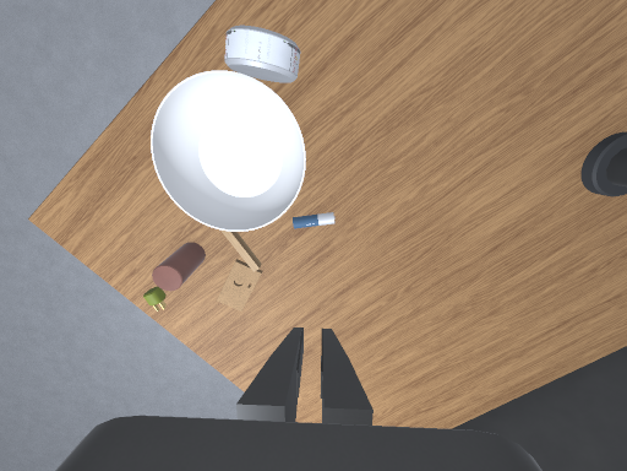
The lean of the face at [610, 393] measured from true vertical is 0 degrees.
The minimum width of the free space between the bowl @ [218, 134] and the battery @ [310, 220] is 3.4 cm.
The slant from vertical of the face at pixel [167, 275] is 90 degrees.
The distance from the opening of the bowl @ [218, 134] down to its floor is 5.7 cm.
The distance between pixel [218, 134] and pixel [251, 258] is 19.3 cm.
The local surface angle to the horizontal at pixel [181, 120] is 53 degrees.
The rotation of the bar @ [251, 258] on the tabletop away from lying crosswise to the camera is 58 degrees.
